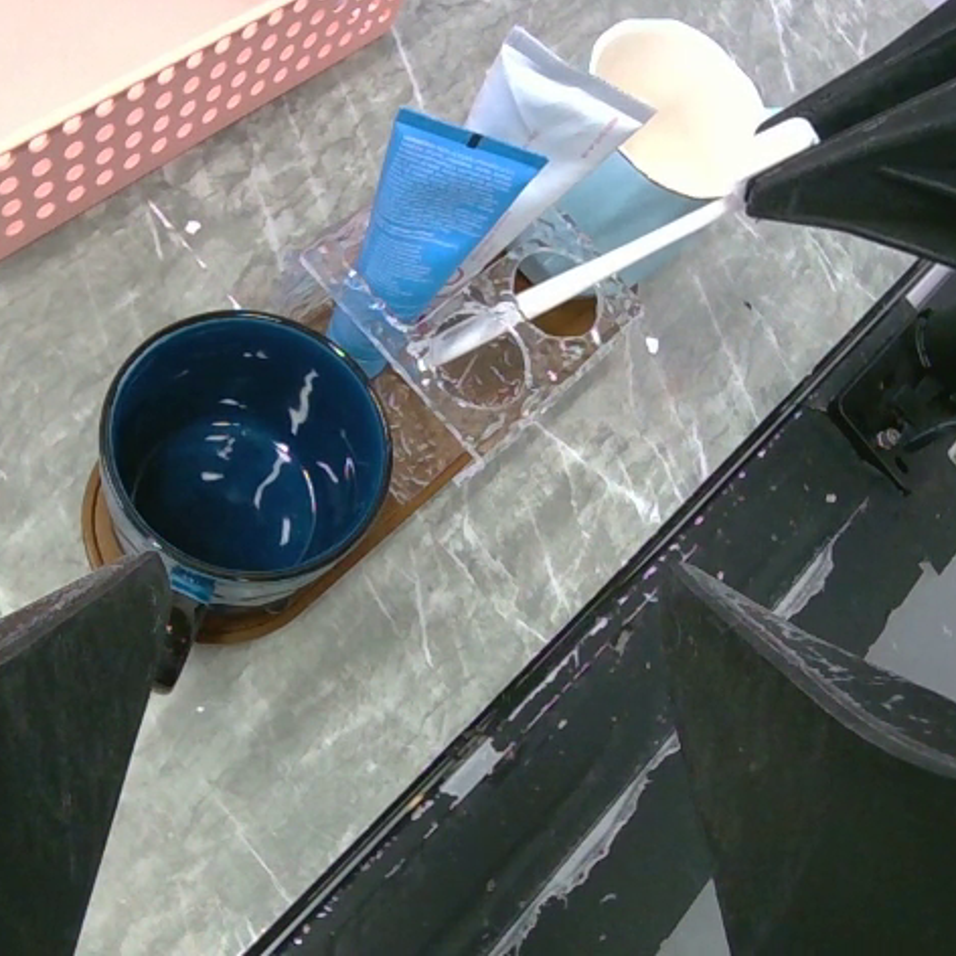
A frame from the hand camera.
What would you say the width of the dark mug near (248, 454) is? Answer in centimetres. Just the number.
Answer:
8.8
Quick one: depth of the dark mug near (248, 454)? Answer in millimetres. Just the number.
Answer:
341
